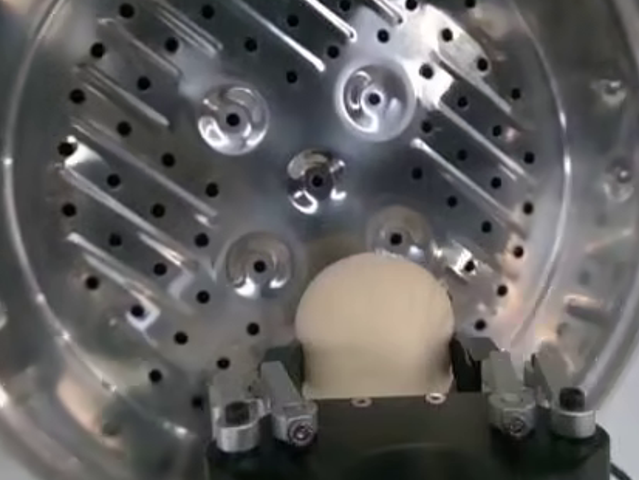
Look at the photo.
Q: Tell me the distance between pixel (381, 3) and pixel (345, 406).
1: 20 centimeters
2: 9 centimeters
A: 1
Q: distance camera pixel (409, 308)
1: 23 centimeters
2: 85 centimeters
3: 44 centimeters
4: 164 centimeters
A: 1
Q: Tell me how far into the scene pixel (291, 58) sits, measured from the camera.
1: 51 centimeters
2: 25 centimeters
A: 2
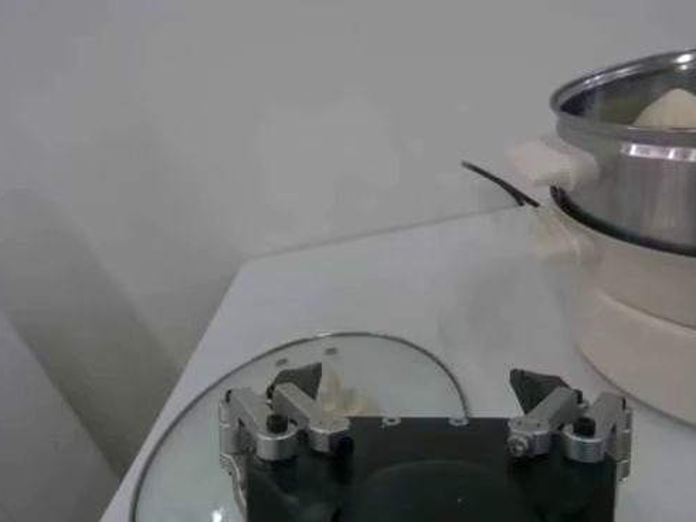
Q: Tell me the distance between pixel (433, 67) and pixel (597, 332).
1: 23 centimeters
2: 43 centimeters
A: 2
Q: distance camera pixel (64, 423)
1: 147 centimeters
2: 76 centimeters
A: 2
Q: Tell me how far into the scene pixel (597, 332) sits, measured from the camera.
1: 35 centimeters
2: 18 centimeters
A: 1
